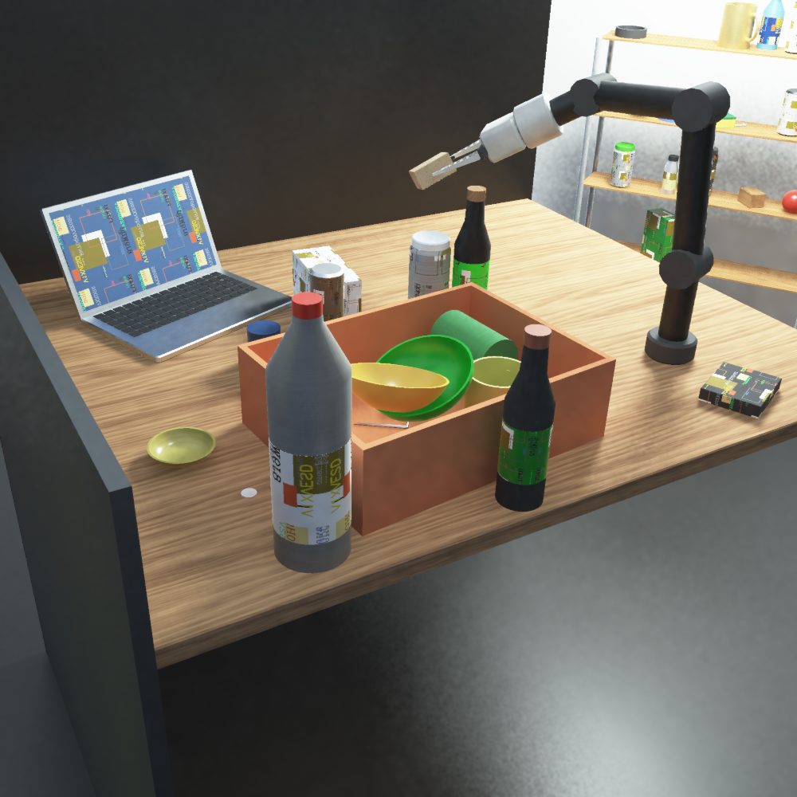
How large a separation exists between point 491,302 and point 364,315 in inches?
7.92

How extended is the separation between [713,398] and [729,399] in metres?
0.023

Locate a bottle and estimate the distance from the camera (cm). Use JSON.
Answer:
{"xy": [473, 243], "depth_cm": 152.3}

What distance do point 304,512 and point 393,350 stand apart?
0.332 metres

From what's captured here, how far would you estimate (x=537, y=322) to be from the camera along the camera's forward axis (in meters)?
1.347

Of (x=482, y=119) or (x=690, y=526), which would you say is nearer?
(x=482, y=119)

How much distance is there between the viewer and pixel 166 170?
68.45 inches

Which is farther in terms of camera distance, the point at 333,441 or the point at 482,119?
the point at 482,119

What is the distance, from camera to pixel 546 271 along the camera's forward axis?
1820 millimetres

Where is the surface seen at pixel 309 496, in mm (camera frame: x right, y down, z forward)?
(-93, 103, 997)

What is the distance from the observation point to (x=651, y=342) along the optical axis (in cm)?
150.3

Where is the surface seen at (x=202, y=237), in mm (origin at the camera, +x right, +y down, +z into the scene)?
(-355, -292, 1726)

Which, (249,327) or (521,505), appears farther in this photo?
(249,327)

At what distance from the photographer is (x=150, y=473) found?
1206mm

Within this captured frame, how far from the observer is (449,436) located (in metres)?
1.121

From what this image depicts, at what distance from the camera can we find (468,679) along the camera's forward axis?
207.7 cm

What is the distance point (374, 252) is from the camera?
1880 millimetres

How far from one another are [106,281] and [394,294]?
19.52 inches

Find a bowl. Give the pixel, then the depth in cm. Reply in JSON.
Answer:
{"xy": [393, 394], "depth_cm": 112.7}
